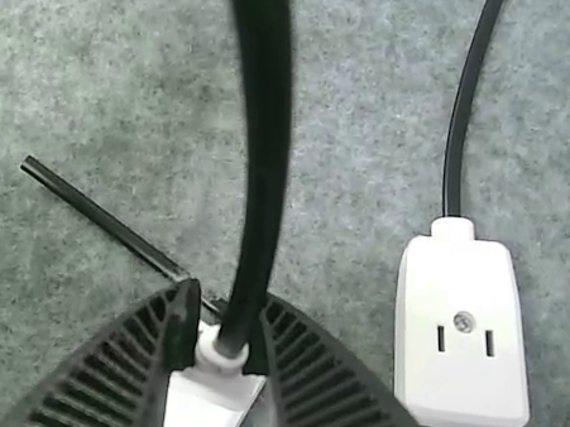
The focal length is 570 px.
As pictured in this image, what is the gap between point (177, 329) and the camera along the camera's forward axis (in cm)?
11.1

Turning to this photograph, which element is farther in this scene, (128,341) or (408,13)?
(408,13)

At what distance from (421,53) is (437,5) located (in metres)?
0.020

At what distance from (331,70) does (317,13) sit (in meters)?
0.024

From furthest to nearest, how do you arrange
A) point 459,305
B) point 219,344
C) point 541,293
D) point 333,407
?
point 541,293 → point 459,305 → point 219,344 → point 333,407

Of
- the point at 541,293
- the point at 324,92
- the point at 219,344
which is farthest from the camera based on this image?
the point at 324,92

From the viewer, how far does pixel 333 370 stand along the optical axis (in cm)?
10.0

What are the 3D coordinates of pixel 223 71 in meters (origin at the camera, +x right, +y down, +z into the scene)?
(-0.022, -0.050, 0.201)

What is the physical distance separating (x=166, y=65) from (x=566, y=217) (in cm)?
14.2

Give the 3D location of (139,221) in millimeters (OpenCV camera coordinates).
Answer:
(-48, 3, 186)

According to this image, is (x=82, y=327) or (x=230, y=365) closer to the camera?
(x=230, y=365)

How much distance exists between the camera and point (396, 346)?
159 millimetres

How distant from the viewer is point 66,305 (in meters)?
0.179

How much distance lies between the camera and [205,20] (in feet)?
0.679

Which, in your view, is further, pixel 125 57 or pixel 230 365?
pixel 125 57

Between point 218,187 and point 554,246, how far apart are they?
0.346ft

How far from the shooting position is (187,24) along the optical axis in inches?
8.14

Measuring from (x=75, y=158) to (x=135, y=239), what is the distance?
0.126 ft

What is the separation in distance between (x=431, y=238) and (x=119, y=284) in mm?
97

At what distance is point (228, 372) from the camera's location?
0.122m

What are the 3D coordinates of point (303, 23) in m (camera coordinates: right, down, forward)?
(0.007, -0.068, 0.204)

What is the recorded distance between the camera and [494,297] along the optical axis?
153 millimetres

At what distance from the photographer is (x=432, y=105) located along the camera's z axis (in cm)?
19.2
